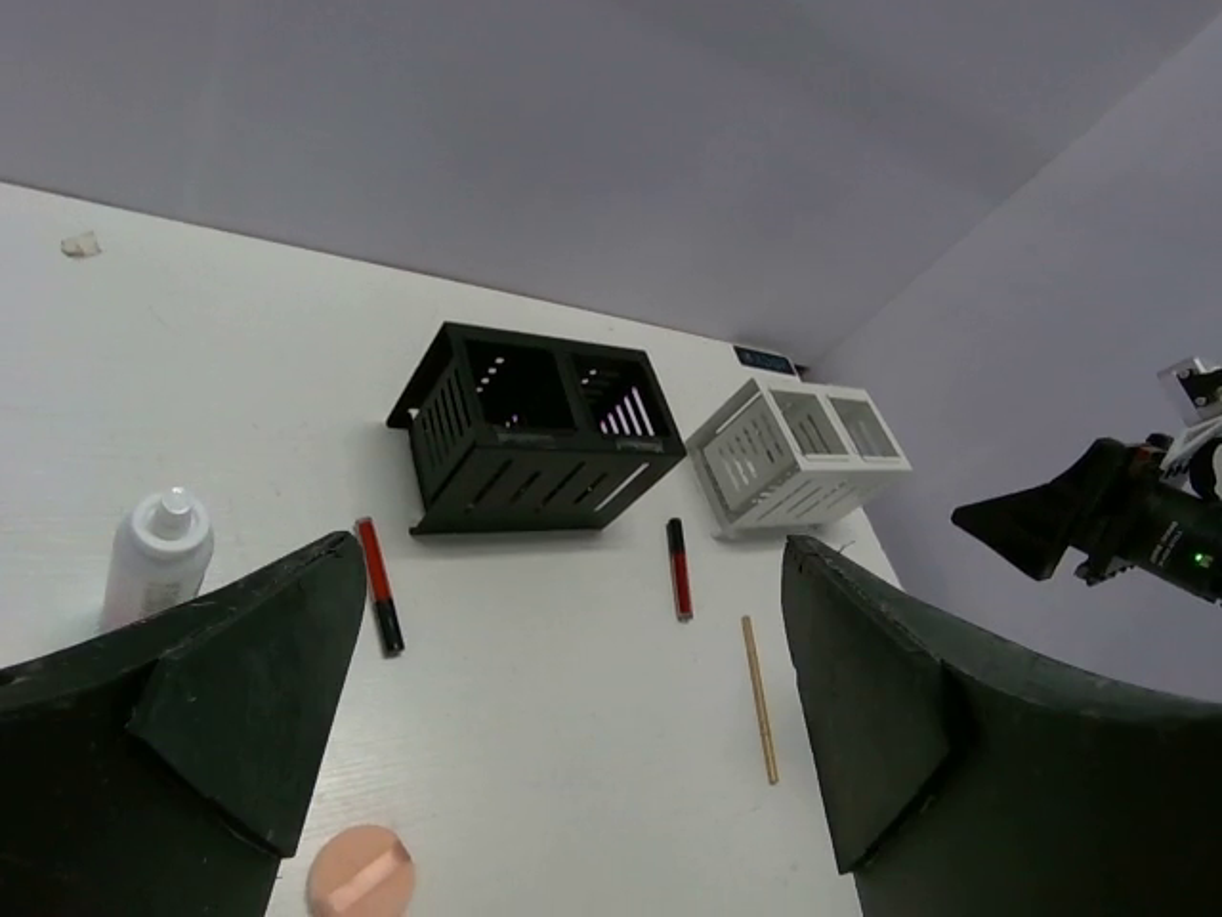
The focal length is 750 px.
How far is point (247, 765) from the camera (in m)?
0.100
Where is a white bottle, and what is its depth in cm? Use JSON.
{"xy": [163, 539], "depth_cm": 34.9}
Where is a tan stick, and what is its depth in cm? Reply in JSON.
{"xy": [749, 631], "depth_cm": 71.7}
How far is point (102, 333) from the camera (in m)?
0.534
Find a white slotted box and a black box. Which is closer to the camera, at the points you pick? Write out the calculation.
White slotted box: pixel (795, 453), depth ≈ 68.9 cm
Black box: pixel (541, 434), depth ≈ 52.5 cm
Depths: 52.5 < 68.9
Answer: black box
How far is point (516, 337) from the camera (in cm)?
56.7
